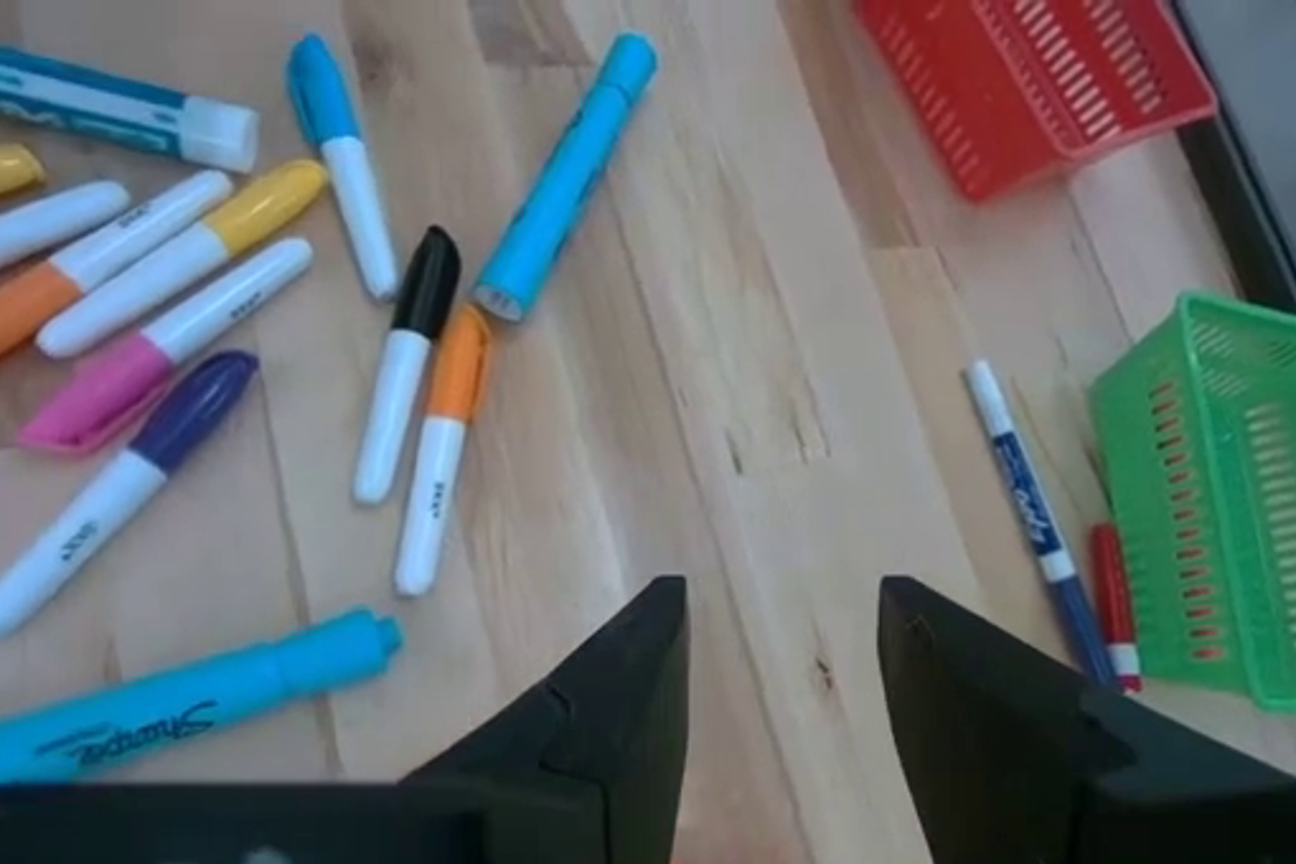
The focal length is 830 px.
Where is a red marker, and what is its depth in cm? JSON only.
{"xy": [1104, 534], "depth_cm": 32.7}
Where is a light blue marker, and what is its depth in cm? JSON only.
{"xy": [72, 738], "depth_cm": 18.2}
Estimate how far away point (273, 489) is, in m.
0.226
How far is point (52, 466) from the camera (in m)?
0.208
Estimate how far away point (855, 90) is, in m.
0.353
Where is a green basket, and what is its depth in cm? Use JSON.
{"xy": [1287, 598], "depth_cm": 35.5}
